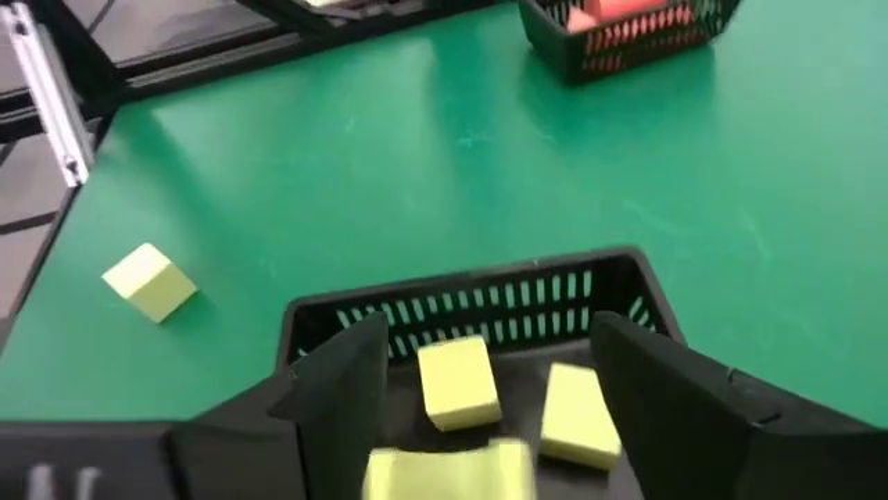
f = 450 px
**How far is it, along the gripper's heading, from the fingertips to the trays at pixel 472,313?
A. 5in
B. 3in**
B

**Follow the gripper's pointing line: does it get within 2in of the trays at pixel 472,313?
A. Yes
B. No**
A

